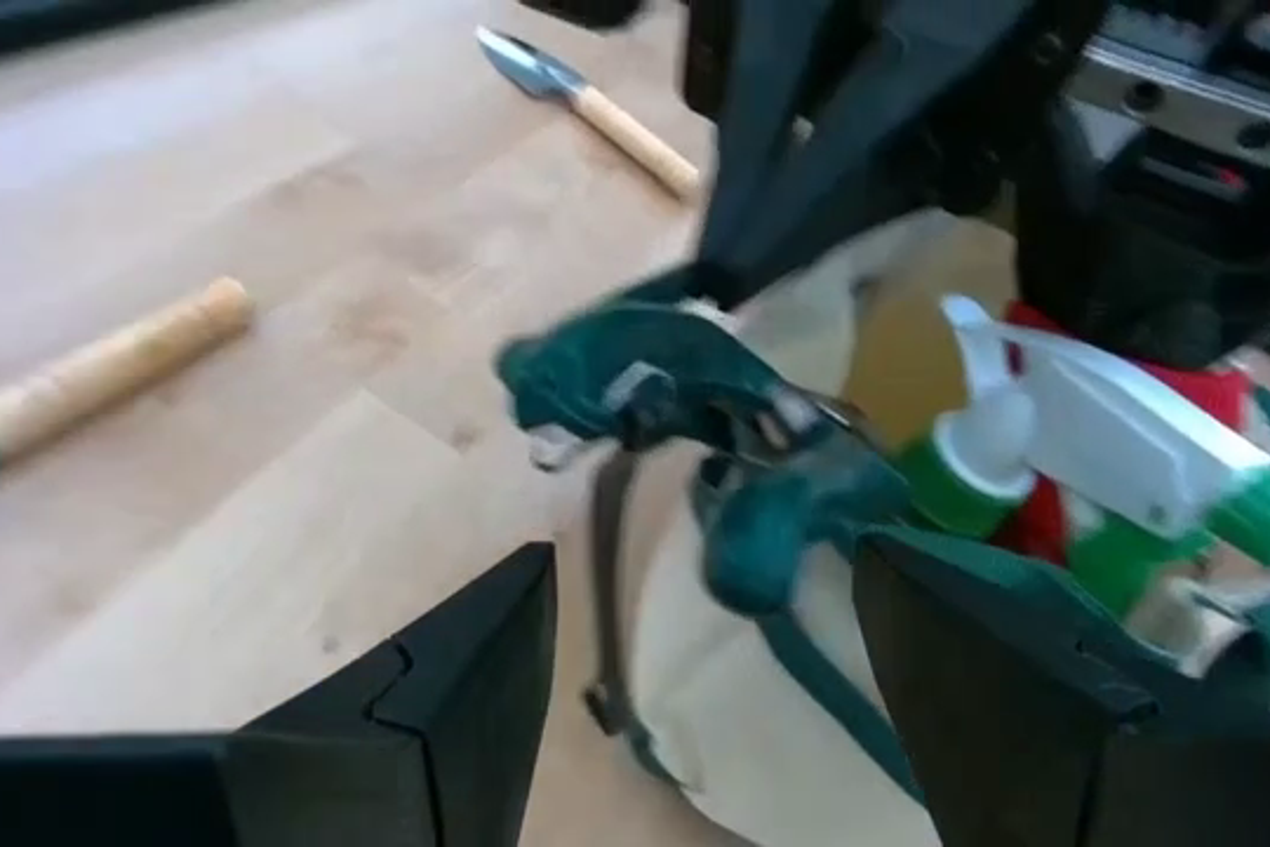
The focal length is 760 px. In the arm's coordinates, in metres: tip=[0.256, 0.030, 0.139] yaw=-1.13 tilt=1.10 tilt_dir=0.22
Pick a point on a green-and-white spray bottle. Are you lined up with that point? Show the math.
Green-and-white spray bottle: pixel (1094, 459)
Where the gripper would land, going straight down: (459, 812)
Error right in the image ≈ 0.088 m
Error up in the image ≈ 0.039 m
Image right, in the arm's axes = (cos(yaw), sin(yaw)) = (cos(-1.13), sin(-1.13)) = (0.427, -0.904)
Image up, in the arm's axes = (-sin(yaw), cos(yaw)) = (0.904, 0.427)
Move = error right × image right + error up × image up = 0.088 × (0.427, -0.904) + 0.039 × (0.904, 0.427) = (0.073, -0.063) m
Goal = tip + move = (0.256, 0.030) + (0.073, -0.063) = (0.329, -0.033) m
Distance to move = √(0.073² + (-0.063)²) = 0.096 m
Lined up (within 0.02 m)? 0.096 ≥ 0.02, so no
